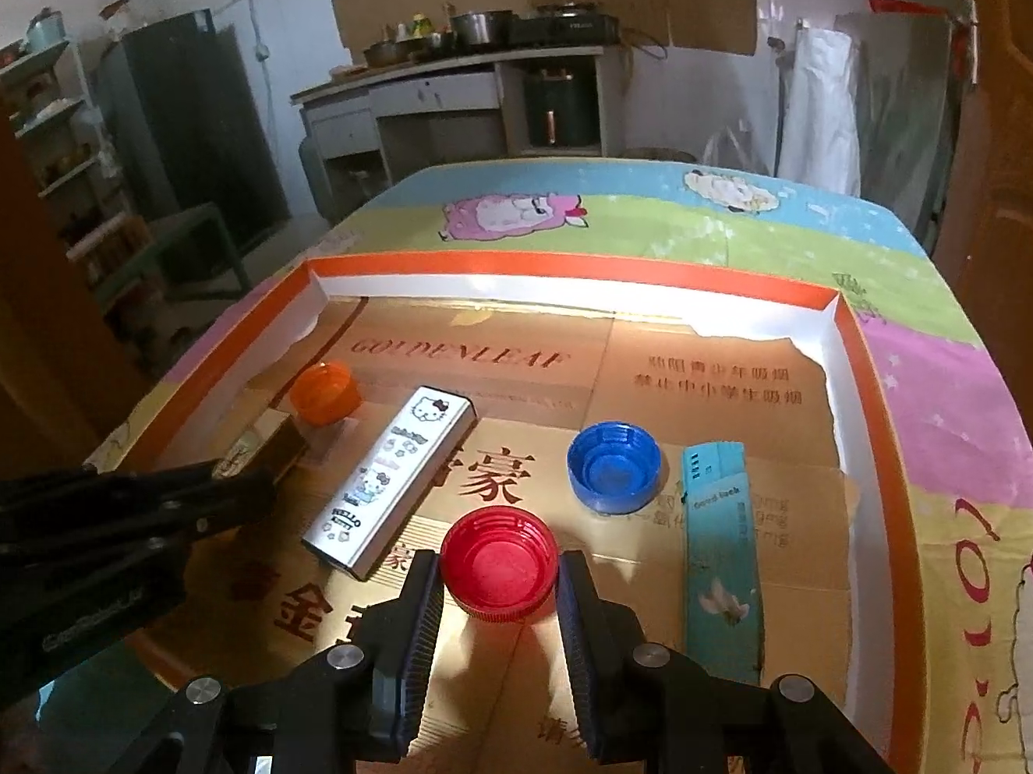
Since the blue cap at (613, 459) won't move, the orange cap at (323, 396) must go to the right in the image to meet it.
Moving the orange cap at (323, 396) over to the red bottle cap at (500, 554) requires a horizontal shift in the frame to the right.
The vertical direction in the picture that takes the red bottle cap at (500, 554) to the orange cap at (323, 396) is up.
Against the red bottle cap at (500, 554), in depth from the camera, the orange cap at (323, 396) is farther.
